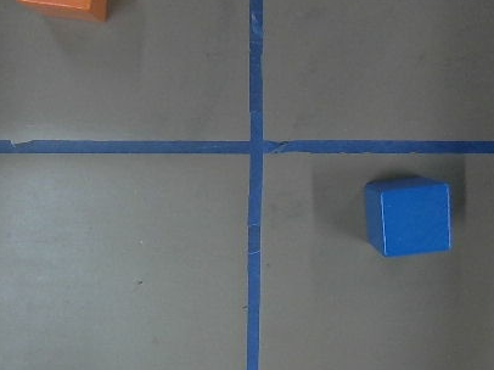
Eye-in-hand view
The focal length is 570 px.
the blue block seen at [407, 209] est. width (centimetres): 6.2
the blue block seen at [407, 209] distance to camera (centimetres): 40.5
